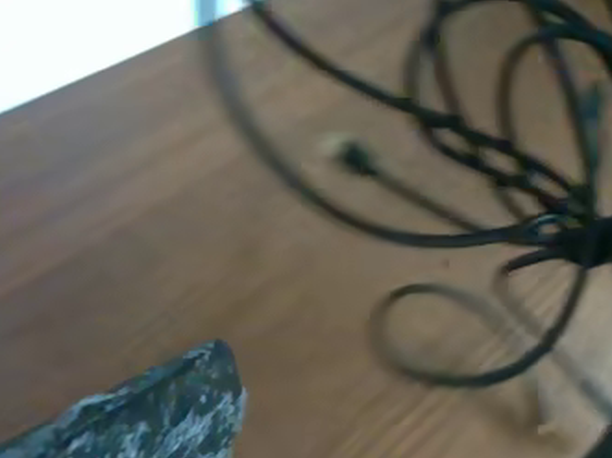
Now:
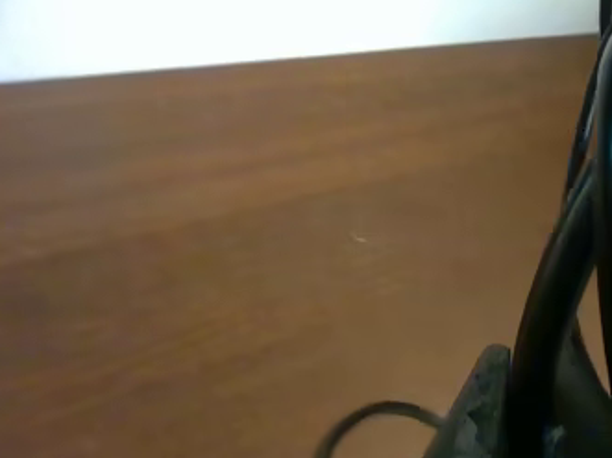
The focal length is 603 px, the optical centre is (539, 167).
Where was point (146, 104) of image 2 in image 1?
[65, 120]
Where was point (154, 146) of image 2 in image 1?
[89, 154]
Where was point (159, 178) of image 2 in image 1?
[106, 179]
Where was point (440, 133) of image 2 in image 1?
[360, 49]
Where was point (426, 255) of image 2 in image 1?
[383, 161]
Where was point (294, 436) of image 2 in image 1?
[316, 348]
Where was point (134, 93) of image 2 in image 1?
[48, 114]
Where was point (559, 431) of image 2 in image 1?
on the gripper
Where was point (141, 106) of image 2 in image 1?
[60, 123]
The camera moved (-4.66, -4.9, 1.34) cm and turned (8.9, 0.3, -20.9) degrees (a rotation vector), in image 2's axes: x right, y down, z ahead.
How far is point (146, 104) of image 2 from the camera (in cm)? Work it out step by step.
Same point in image 1: (65, 120)
Lens distortion: too large to triangulate
Estimated depth ≈ 47.0 cm
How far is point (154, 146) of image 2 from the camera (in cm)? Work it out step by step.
Same point in image 1: (89, 154)
Lens distortion: too large to triangulate
Estimated depth ≈ 45.2 cm
